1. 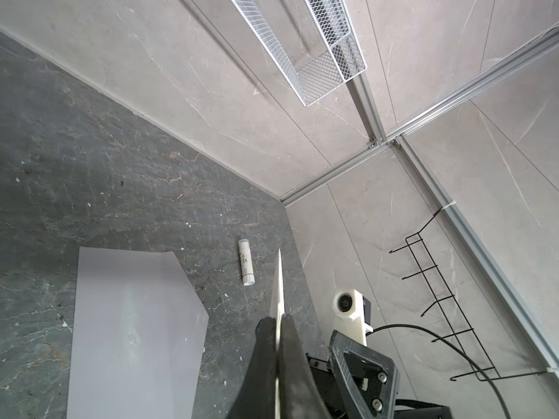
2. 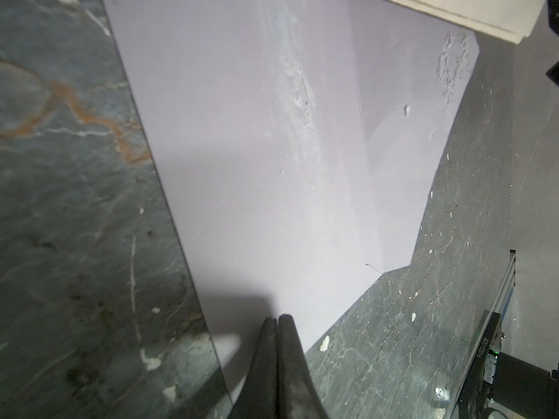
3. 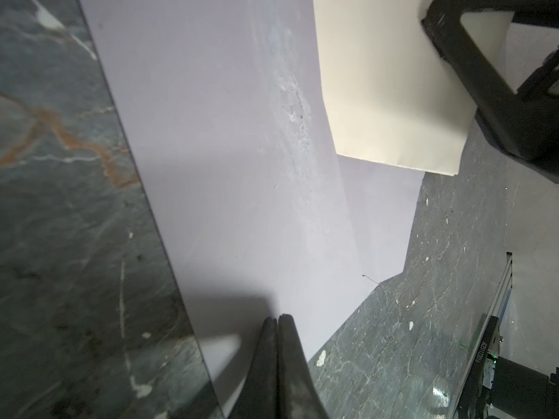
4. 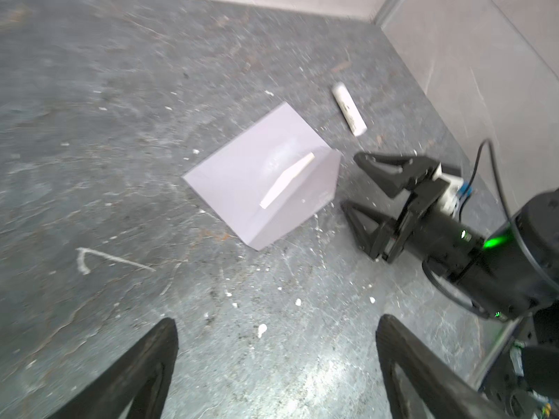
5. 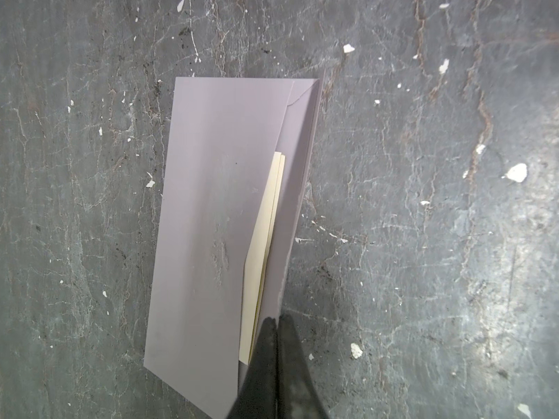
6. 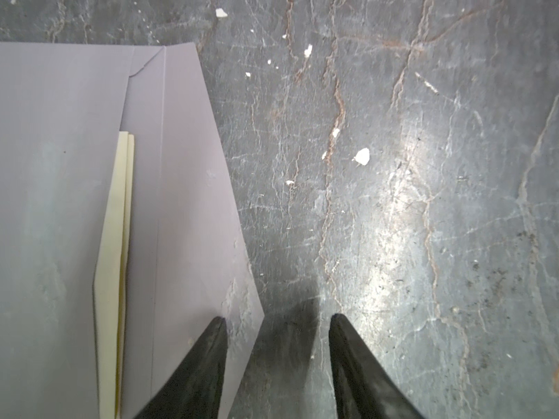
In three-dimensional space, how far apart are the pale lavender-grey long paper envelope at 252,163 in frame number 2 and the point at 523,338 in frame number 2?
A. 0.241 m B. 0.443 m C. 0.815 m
C
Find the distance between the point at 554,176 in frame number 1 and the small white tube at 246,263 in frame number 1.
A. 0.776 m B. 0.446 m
A
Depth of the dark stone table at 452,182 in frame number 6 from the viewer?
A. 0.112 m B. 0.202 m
A
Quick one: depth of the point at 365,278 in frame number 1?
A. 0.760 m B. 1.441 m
A
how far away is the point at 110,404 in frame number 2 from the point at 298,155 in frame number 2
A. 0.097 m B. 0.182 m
A
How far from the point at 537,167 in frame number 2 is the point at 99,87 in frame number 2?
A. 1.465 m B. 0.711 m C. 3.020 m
B
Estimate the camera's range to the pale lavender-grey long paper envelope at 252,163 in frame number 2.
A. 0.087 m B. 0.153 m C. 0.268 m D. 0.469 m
A
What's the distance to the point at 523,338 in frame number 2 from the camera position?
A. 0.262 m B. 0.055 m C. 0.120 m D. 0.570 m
D
